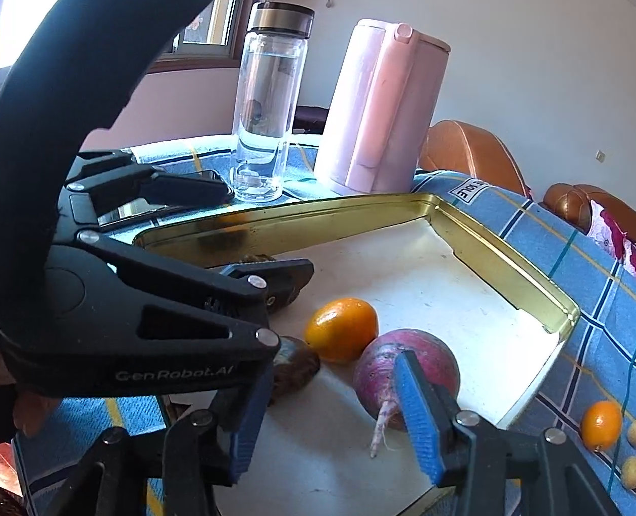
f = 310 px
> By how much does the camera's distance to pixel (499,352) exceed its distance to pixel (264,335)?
~10.9 cm.
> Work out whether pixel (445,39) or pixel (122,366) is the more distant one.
Pixel (445,39).
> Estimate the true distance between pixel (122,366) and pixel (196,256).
~15.2 cm.
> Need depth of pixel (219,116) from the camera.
~169.8 cm.
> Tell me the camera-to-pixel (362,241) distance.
~28.0 cm.
